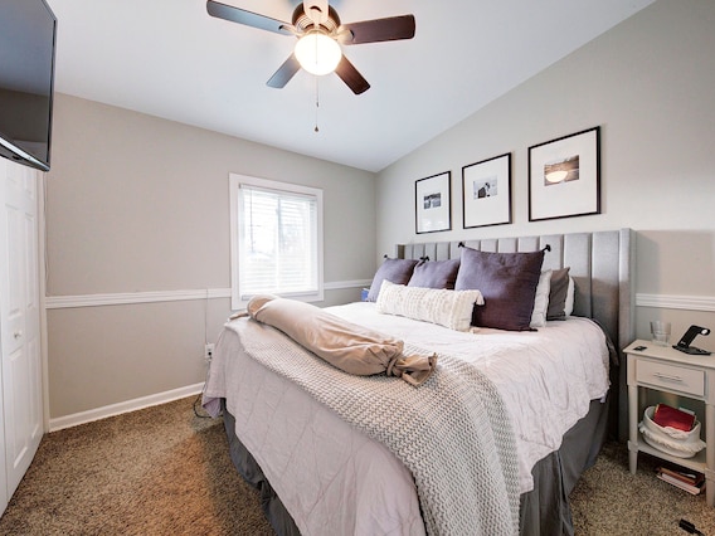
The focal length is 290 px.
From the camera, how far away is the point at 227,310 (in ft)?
9.55

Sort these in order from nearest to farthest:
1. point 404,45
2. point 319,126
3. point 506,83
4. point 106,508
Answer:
point 106,508, point 404,45, point 506,83, point 319,126

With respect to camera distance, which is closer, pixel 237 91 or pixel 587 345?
pixel 587 345

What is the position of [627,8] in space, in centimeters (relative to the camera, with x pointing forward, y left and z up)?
(178, -172, 165)

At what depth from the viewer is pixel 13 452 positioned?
1588mm

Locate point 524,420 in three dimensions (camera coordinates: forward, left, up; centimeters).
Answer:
(105, -62, -56)

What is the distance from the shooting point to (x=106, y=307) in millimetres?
2372

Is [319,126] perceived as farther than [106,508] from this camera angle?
Yes

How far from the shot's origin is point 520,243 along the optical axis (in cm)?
234

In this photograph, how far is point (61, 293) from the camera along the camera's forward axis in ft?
7.27

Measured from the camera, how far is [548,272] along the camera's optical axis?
1.92 meters

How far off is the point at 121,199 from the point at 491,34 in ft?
9.78

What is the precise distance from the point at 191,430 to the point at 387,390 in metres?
1.96

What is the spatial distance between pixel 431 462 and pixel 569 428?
104 cm

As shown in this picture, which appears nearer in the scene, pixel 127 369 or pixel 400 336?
pixel 400 336

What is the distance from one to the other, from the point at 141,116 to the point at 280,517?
301cm

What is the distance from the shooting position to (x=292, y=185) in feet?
10.8

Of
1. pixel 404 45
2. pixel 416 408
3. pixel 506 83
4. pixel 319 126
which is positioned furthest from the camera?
pixel 319 126

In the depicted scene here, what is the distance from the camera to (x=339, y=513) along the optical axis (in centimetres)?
71

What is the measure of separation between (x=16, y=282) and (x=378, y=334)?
2.06 m

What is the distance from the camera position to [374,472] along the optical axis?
66 centimetres

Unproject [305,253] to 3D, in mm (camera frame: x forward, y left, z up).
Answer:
(3471, 605, 172)

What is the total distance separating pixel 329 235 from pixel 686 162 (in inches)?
119
